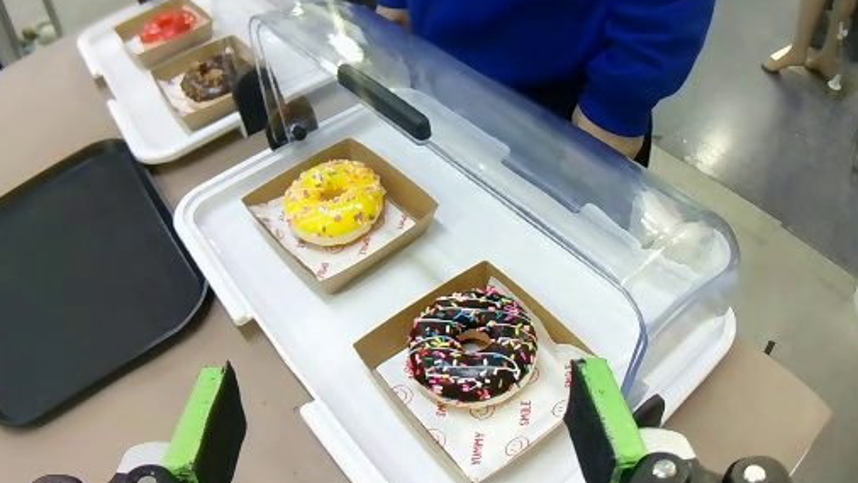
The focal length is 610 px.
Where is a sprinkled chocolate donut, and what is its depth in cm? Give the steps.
Pixel: (455, 373)
Endpoints: (409, 346), (536, 346)
Span in pixels = 536 - 409 = 127 px
Actual span ≈ 9.2 cm
Depth = focal length · actual span / span in pixels = 610 · 9.2 / 127 = 44.2 cm
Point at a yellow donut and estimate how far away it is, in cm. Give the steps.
Pixel: (334, 202)
Endpoints: (291, 225), (379, 181)
Span in pixels = √((379 - 291)² + (225 - 181)²) = 98 px
Actual span ≈ 9.1 cm
Depth = focal length · actual span / span in pixels = 610 · 9.1 / 98 = 56.6 cm
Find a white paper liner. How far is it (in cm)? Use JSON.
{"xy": [482, 439], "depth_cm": 40.4}
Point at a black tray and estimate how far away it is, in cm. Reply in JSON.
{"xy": [78, 275], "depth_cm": 54.2}
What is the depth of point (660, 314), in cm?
29.6
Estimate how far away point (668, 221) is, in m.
0.332
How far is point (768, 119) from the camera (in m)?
1.964
